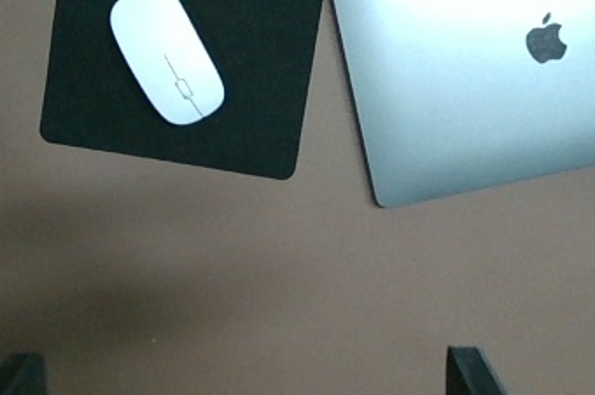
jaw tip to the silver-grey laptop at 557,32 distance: 0.430 metres
